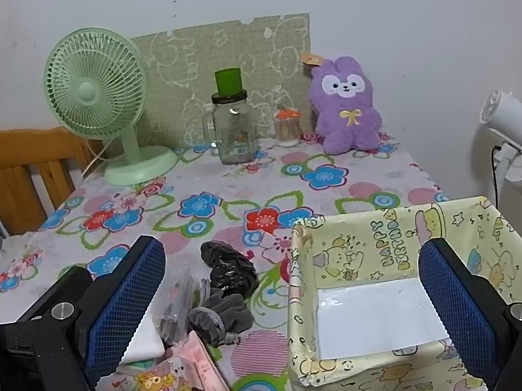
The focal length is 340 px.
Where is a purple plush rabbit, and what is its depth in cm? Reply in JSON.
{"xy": [340, 93], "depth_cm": 67.9}
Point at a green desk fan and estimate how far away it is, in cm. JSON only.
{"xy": [95, 74], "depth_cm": 50.7}
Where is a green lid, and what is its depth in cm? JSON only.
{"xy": [228, 79], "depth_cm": 63.0}
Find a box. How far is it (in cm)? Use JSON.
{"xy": [340, 255], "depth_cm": 30.8}
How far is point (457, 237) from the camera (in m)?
0.303
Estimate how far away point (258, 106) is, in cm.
78.9
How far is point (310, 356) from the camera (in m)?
0.169
